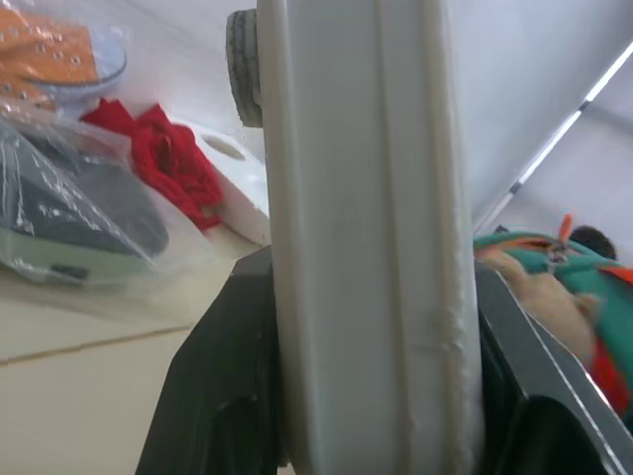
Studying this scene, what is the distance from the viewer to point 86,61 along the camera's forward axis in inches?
20.33

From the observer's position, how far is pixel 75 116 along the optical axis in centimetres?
46.5

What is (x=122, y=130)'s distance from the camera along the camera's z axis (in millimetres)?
480

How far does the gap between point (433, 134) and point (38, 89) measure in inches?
19.21

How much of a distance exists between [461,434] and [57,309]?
32.6cm

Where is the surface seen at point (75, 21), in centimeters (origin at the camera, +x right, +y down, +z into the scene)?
(-28.0, -25.3, 50.0)

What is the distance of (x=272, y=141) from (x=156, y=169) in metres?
0.46

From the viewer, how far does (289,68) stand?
0.06 m

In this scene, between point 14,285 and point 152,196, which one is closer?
point 14,285

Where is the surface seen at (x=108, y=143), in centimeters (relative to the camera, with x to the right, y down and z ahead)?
(-20.6, -9.3, 43.2)

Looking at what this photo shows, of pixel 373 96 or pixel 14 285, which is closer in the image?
pixel 373 96

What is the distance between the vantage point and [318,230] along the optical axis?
0.06 meters

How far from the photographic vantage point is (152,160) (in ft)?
1.58

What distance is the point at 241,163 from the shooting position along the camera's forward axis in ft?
2.20

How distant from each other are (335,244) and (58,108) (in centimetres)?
49.7

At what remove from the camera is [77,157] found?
1.229 feet

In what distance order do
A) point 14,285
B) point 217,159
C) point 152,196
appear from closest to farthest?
point 14,285, point 152,196, point 217,159

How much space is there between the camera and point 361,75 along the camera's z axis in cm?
6.2

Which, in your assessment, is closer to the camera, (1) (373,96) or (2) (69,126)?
(1) (373,96)

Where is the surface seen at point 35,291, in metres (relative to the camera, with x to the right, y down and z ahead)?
(-0.201, 0.039, 0.311)

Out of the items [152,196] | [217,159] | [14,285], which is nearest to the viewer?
[14,285]

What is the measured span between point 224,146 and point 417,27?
0.65 meters

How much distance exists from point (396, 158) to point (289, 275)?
0.070 ft
